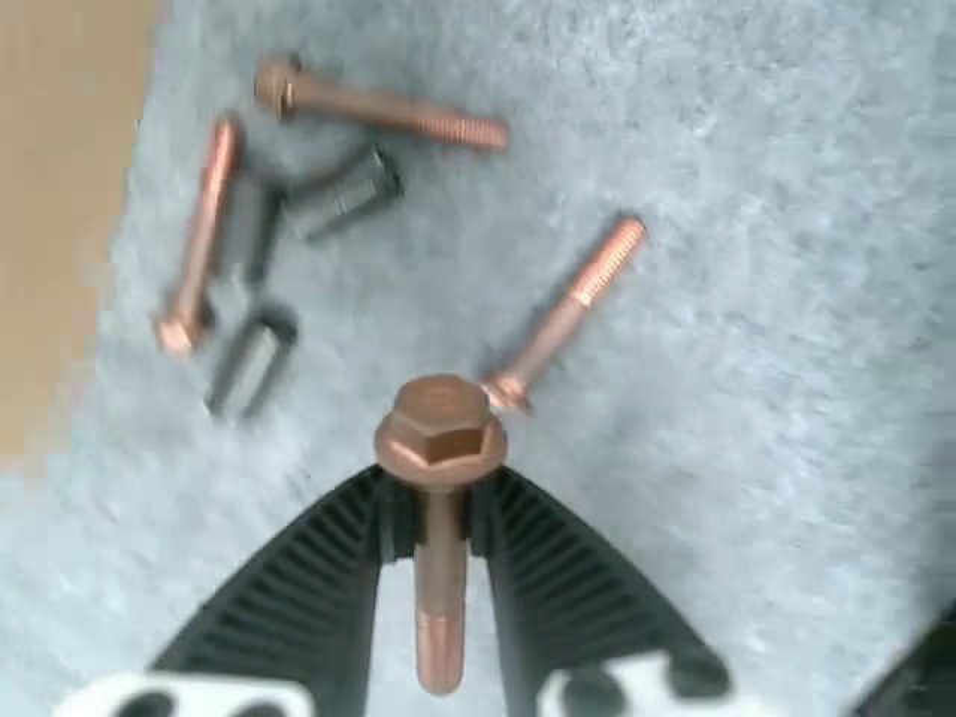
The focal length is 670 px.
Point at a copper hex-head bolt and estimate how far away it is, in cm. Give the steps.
Location: (181, 327)
Edges: (172, 353), (241, 125)
Span in the image = √((241 - 172)² + (353 - 125)²) = 238 px
Real span ≈ 7.5 cm
Distance = focal length · real span / span in the image = 670 · 7.5 / 238 = 21.1 cm
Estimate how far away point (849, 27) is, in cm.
19.4
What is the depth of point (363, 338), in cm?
22.5
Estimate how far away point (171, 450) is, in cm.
23.9
